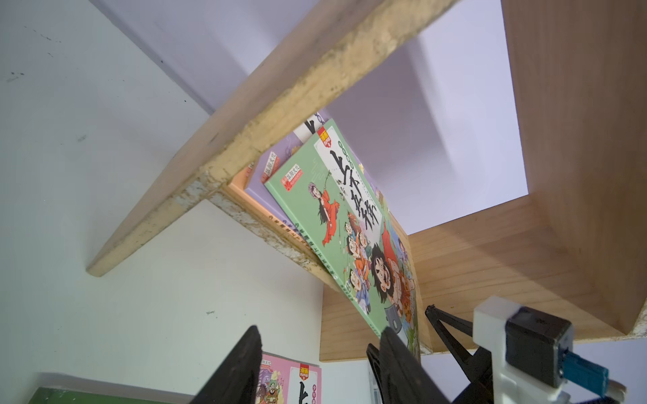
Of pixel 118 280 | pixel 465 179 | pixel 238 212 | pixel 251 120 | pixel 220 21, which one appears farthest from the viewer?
pixel 465 179

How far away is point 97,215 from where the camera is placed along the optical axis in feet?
0.825

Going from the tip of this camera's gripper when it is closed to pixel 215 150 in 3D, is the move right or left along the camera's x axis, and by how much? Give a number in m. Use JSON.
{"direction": "left", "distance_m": 0.055}

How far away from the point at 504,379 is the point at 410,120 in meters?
0.415

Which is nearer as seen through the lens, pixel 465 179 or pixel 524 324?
pixel 524 324

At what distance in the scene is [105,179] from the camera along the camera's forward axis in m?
0.269

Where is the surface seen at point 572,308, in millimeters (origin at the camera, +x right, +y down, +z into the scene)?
(304, 115, 273)

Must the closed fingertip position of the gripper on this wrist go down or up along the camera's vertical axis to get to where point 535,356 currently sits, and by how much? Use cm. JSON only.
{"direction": "down", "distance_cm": 4.3}

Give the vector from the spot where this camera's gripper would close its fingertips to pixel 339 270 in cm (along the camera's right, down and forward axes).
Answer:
(1.5, -0.2, 8.9)

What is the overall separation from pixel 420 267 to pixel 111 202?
474 millimetres

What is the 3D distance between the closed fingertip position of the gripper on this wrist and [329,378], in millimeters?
450

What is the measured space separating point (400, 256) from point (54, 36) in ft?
1.736

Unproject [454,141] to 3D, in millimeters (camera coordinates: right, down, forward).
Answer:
(289, -132, 491)

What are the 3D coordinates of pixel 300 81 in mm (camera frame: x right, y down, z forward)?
(-8, -45, 86)

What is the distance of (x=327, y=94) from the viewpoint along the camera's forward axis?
8.7cm

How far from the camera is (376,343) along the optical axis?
0.401 meters

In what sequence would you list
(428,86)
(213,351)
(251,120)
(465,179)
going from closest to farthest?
(251,120) < (213,351) < (428,86) < (465,179)

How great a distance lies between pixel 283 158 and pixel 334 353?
0.405 meters

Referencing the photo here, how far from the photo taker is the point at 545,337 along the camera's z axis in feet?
0.484

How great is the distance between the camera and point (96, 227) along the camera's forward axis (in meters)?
0.247

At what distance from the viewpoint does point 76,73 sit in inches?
11.18

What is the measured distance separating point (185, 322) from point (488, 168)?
65.9cm

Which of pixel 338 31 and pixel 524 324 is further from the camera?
pixel 524 324

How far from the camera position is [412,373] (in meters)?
0.068

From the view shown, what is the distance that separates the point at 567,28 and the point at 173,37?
492 mm

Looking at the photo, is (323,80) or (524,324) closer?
(323,80)

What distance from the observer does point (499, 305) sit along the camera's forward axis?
0.177 meters
